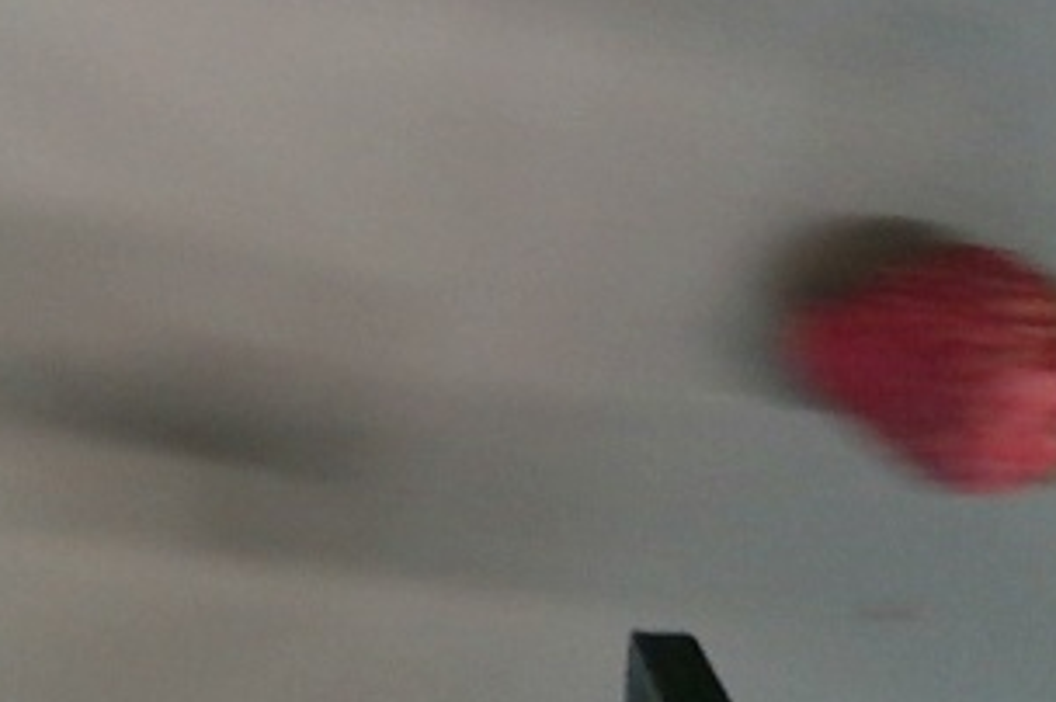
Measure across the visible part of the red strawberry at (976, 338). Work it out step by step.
Physical size ≈ 2.9 cm
Opposite edges: (894, 446), (1034, 264)
Size in the image = √((1034 − 894)² + (446 − 264)²) = 230 px
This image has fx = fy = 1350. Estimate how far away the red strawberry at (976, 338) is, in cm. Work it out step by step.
Depth = focal length × physical size ÷ size in the image = 1350 × 2.9 ÷ 230 = 17.0 cm
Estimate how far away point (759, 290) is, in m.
0.191
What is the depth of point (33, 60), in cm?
17.9
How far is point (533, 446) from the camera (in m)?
0.203
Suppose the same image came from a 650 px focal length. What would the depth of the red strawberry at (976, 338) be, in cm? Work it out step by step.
Depth = focal length × physical size ÷ size in the image = 650 × 2.9 ÷ 230 = 8.2 cm
